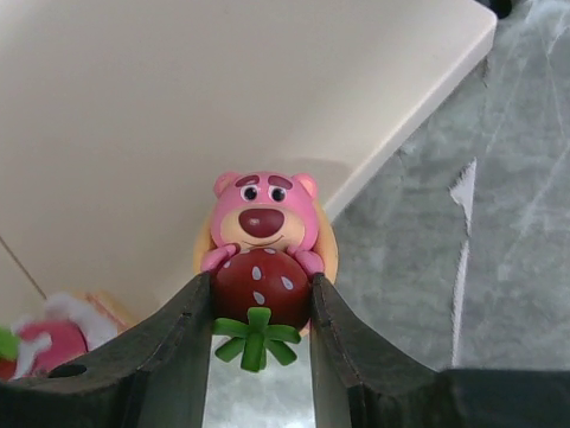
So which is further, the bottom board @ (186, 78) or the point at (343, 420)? bottom board @ (186, 78)
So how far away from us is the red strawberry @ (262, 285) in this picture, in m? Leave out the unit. 0.132
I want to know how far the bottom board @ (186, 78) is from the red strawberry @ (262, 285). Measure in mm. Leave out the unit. 134
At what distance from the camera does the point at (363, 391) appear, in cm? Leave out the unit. 6.0
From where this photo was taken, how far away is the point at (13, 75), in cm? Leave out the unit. 25.5
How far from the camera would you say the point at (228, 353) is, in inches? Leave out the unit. 5.3
